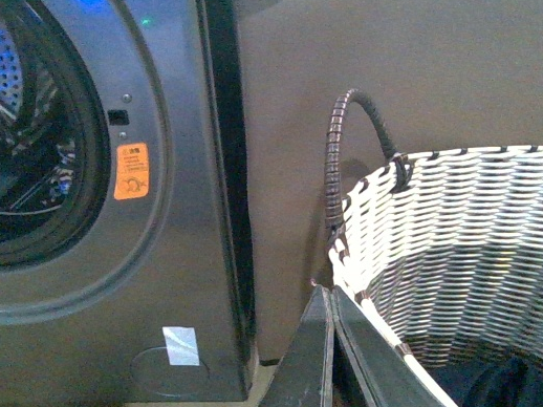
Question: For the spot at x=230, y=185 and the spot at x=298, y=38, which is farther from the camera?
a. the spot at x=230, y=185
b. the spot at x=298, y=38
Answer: a

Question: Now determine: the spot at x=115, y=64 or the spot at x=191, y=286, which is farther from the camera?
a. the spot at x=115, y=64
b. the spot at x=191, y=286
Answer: b

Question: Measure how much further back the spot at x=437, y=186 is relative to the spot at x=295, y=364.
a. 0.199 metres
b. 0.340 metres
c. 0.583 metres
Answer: b

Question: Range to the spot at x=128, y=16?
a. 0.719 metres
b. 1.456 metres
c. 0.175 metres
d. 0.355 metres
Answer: d

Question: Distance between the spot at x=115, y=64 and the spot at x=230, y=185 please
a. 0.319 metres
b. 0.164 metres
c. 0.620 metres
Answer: b

